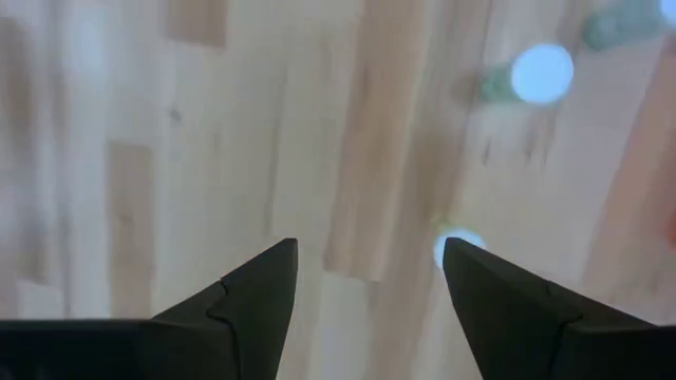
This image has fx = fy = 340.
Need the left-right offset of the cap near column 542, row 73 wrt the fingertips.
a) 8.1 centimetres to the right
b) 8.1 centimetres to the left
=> a) 8.1 centimetres to the right
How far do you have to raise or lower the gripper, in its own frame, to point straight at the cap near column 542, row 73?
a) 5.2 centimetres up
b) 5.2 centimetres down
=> a) 5.2 centimetres up
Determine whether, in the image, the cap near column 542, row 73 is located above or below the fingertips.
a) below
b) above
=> b) above
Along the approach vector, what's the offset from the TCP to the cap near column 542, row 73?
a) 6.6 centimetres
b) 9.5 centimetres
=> a) 6.6 centimetres
